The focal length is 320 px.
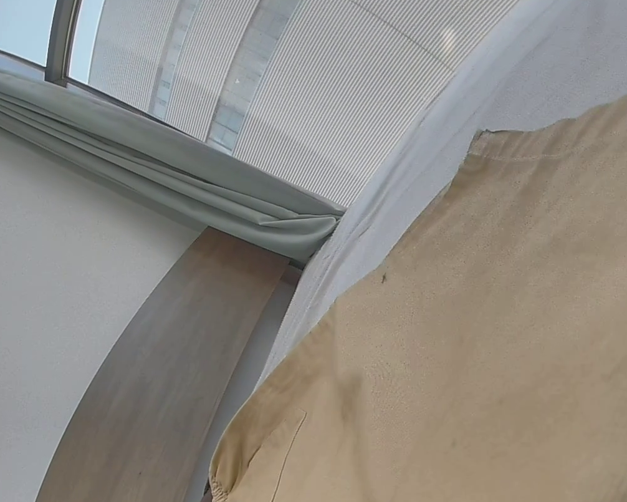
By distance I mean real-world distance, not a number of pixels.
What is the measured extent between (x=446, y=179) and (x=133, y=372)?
103.1cm

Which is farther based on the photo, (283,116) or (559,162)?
(283,116)

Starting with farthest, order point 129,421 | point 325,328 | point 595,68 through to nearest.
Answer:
point 129,421
point 325,328
point 595,68

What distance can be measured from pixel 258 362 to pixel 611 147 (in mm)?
1135

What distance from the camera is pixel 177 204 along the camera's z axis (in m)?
1.337

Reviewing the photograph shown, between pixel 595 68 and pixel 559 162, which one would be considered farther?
pixel 595 68

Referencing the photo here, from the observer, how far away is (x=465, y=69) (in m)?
0.665

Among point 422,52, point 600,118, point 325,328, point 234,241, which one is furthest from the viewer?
point 234,241

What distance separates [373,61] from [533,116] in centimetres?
106.6

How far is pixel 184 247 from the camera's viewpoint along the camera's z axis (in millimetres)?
1405

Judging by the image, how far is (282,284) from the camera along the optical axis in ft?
4.537

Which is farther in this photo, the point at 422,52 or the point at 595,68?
the point at 422,52

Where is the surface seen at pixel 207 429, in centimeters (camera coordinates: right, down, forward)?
(-34.2, 49.5, 87.6)

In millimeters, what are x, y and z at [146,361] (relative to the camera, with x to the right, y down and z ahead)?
(-543, 309, 977)

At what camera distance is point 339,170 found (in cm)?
135.3

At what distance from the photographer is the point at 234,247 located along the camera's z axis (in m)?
1.418

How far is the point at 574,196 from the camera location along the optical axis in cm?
10.1

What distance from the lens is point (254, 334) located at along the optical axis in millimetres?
1171

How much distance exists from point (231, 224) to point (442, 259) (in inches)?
48.16

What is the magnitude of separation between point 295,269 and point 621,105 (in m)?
1.398

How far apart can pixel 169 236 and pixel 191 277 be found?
275mm

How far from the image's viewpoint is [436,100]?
78.3cm

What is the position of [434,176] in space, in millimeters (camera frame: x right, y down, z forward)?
(124, -85, 339)
